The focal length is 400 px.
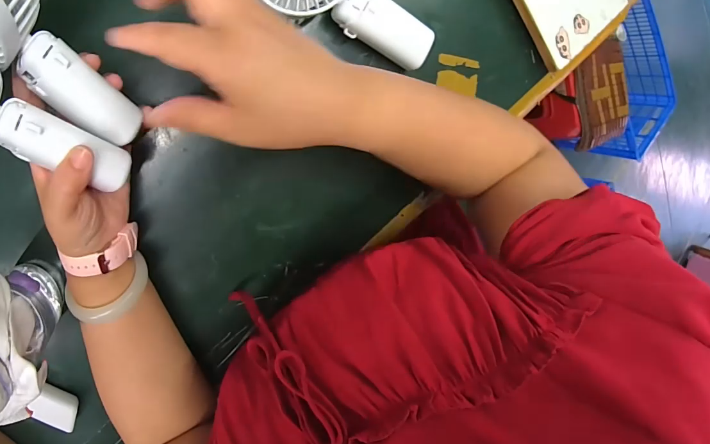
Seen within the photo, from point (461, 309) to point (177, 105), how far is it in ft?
0.631

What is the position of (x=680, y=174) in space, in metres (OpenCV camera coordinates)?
(1.993, -0.277, 1.806)

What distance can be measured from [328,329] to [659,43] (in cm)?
148.9

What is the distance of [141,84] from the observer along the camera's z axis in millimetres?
269

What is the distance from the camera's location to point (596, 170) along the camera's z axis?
54.36 inches

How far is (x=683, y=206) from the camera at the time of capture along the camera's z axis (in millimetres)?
1882

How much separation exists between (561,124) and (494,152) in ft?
2.217

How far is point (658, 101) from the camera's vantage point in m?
1.140

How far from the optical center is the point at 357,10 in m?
0.286

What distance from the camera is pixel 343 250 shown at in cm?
37.4

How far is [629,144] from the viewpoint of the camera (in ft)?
3.416

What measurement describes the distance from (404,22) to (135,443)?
17.01 inches

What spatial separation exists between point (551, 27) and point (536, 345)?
1.208 feet

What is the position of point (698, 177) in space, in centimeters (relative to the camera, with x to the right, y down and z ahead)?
(229.7, -28.1, 189.0)

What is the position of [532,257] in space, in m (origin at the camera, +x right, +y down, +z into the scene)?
(0.106, 0.022, 0.219)

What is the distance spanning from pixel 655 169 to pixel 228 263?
87.49 inches

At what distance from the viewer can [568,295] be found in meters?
0.187

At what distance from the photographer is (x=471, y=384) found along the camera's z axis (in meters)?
0.182
